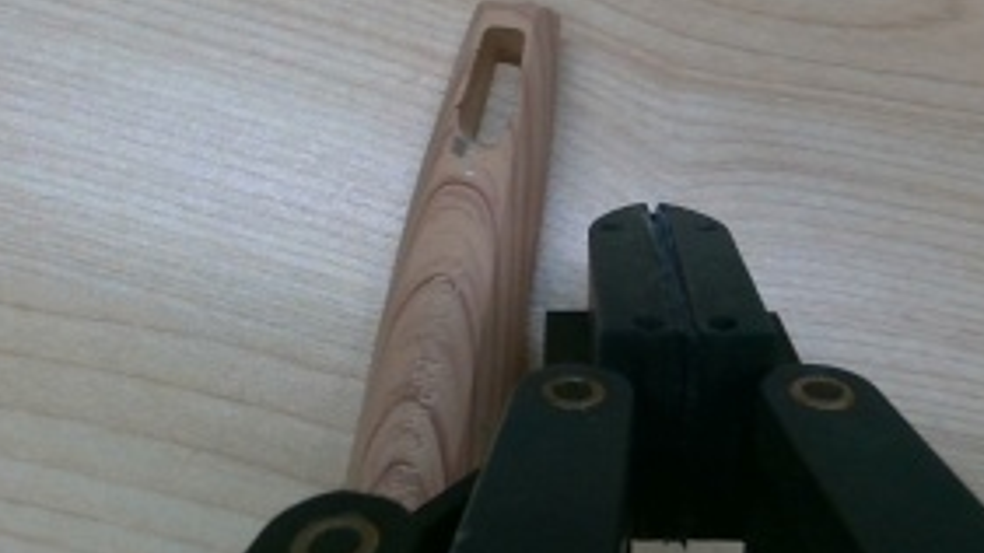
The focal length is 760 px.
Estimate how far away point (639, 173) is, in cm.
14.0
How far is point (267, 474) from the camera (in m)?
0.128
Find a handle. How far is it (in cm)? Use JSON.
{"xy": [463, 281], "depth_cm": 11.8}
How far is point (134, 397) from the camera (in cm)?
12.9
